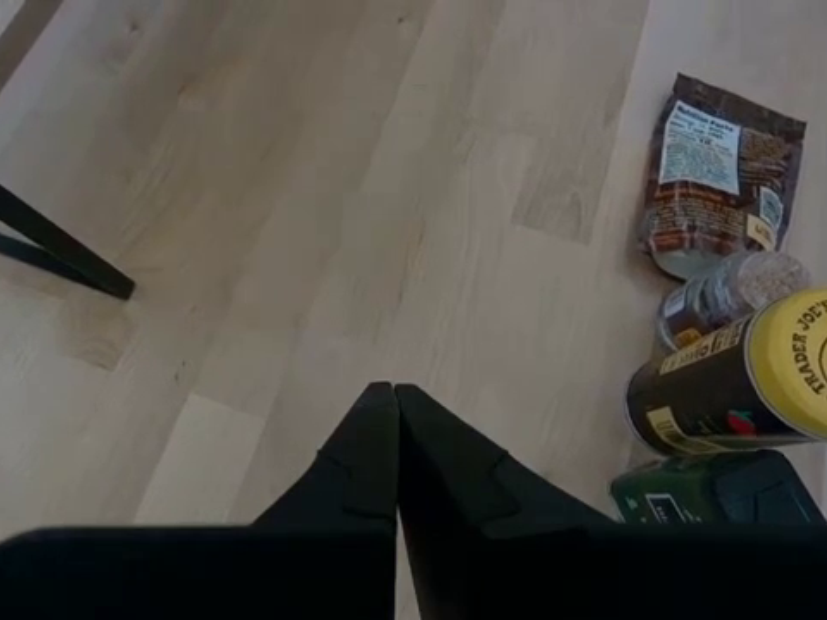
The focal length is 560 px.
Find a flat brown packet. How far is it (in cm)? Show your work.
Pixel: (724, 173)
Edges: (649, 170), (791, 197)
Size in pixels = √((791 - 649)² + (197 - 170)²) = 145 px
True size ≈ 7.3 cm
Distance from the camera = focal length × true size / size in pixels = 560 × 7.3 / 145 = 28.2 cm
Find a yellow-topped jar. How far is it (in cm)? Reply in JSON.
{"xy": [774, 372], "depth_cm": 17.3}
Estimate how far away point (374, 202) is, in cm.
31.6
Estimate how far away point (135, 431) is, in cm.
28.2
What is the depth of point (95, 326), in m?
0.300
